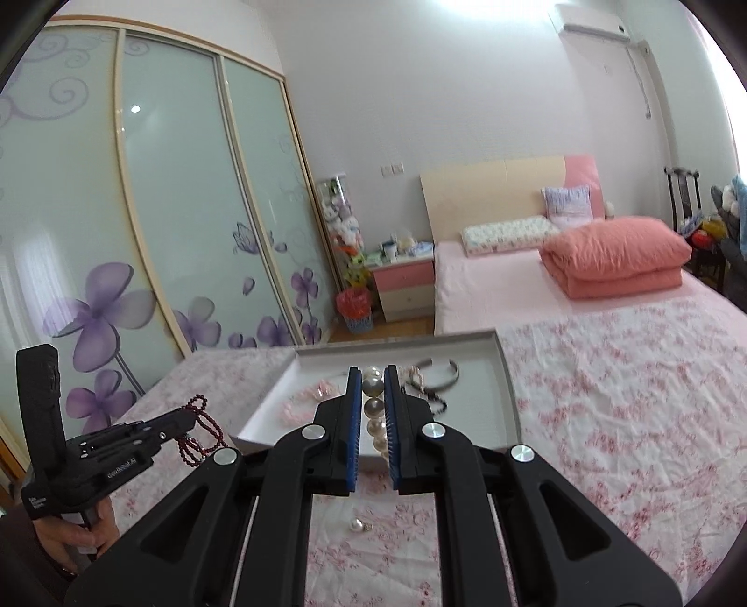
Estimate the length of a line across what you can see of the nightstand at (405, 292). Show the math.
True size ≈ 46.5 cm
Opposite edges: (400, 256), (409, 318)
Size in the image = √((409 - 400)² + (318 - 256)²) = 63 px
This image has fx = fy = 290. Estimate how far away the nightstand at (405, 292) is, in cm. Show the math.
Depth = focal length × true size / size in the image = 290 × 46.5 / 63 = 214.0 cm
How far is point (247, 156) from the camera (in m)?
1.48
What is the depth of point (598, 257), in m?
0.86
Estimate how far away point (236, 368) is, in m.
0.53
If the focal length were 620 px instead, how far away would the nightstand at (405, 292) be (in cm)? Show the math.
Depth = focal length × true size / size in the image = 620 × 46.5 / 63 = 457.6 cm
